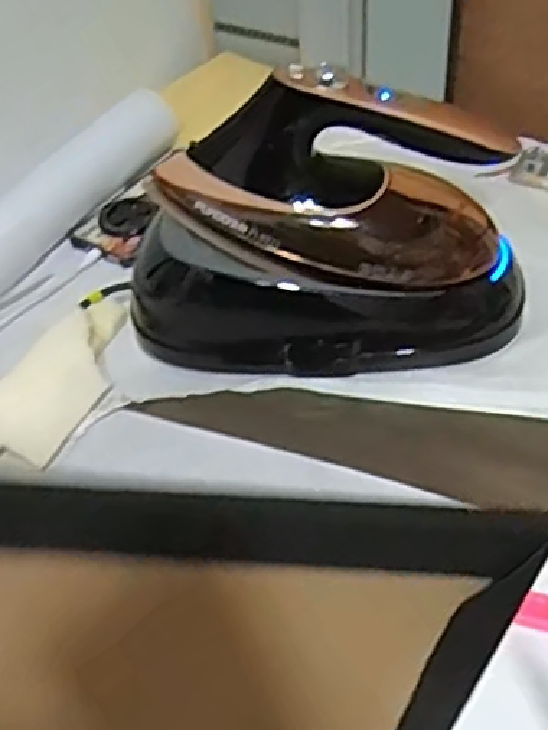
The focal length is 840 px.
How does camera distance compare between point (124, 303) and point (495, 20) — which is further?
point (495, 20)

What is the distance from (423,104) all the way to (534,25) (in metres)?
0.335

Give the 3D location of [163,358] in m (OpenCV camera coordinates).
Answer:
(-0.088, -0.005, 0.674)

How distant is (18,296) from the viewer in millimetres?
742

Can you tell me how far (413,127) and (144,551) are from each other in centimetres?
45.3

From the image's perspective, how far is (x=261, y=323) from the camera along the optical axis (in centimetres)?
65.9

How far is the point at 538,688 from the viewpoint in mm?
445

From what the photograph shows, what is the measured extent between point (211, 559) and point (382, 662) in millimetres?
65

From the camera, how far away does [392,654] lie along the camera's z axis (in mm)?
228

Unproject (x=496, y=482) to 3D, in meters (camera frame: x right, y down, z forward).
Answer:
(0.148, 0.078, 0.552)

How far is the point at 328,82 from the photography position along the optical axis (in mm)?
560

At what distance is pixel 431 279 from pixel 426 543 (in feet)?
1.401

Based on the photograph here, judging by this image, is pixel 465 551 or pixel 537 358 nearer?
pixel 465 551

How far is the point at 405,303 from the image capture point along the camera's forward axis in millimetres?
645

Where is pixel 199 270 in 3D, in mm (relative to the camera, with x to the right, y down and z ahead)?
(-56, -71, 639)

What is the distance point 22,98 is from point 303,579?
77.3cm

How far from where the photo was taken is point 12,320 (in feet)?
2.388

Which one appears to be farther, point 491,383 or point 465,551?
point 491,383

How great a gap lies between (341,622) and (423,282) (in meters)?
0.420

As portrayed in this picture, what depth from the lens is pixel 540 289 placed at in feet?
2.265

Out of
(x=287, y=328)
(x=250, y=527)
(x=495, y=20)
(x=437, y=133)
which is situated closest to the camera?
(x=250, y=527)

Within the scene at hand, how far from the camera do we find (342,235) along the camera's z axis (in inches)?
23.03

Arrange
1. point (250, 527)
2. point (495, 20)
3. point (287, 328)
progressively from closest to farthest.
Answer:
point (250, 527), point (287, 328), point (495, 20)
